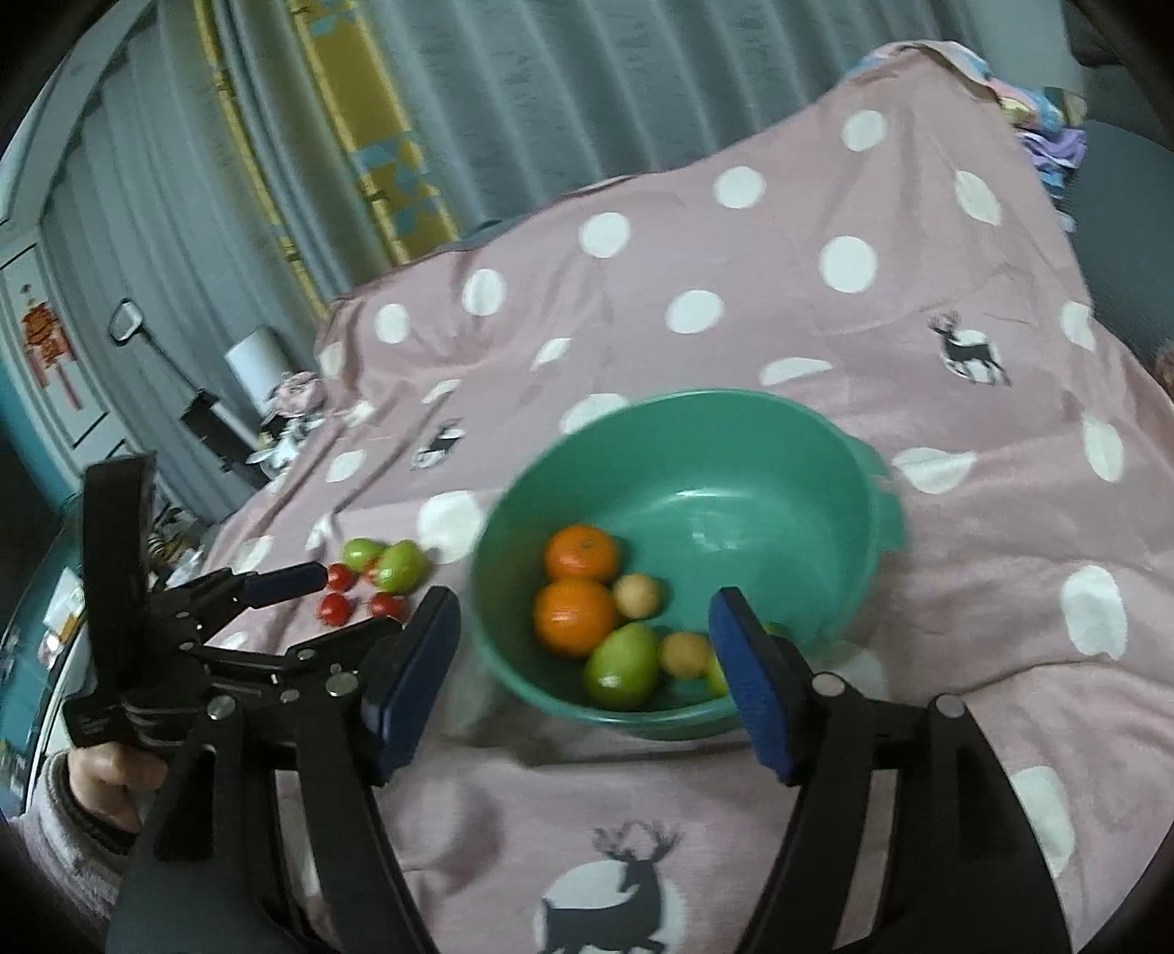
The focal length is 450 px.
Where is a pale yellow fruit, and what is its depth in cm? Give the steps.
Location: (637, 594)
Edge pixels: (614, 596), (660, 596)
Size in pixels = 660 - 614 = 46 px
Actual size ≈ 2.6 cm
Depth = focal length * actual size / size in pixels = 450 * 2.6 / 46 = 25.4 cm
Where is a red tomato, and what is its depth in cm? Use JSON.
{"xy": [336, 607], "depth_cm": 33.6}
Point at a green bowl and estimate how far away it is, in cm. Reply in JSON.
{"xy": [715, 488], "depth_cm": 29.2}
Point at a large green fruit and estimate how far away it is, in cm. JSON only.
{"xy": [621, 674], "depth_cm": 20.0}
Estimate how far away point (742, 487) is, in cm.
28.0
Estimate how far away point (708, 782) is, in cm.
15.3
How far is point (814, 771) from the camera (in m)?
0.05
